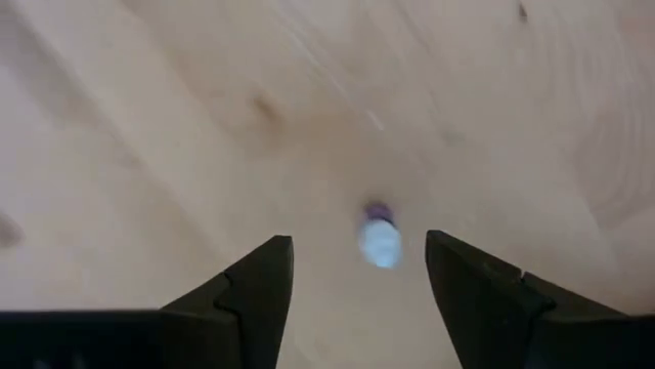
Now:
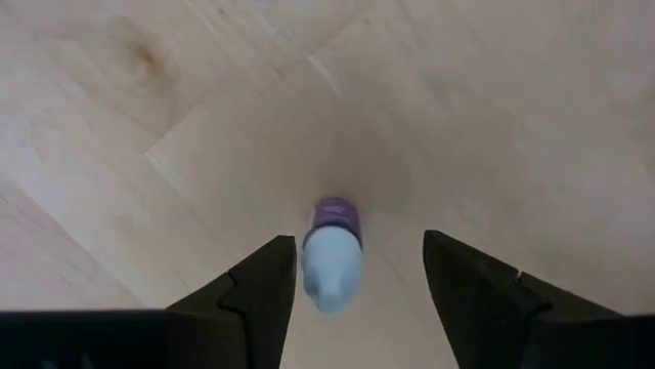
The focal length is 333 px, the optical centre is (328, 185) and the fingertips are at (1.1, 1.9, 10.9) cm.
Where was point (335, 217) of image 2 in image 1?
[379, 213]
